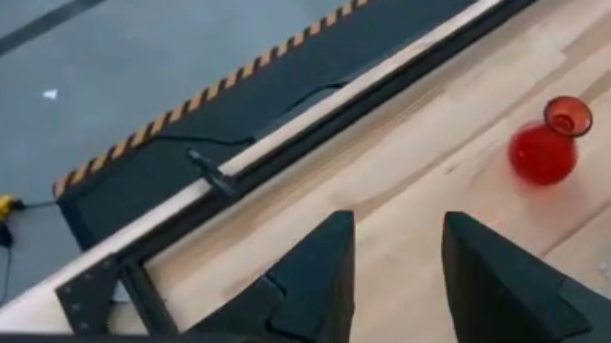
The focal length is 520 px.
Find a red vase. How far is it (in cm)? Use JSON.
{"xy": [543, 142], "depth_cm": 49.0}
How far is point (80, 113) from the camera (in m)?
1.601
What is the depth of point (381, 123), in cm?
57.7
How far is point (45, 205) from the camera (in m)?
1.466
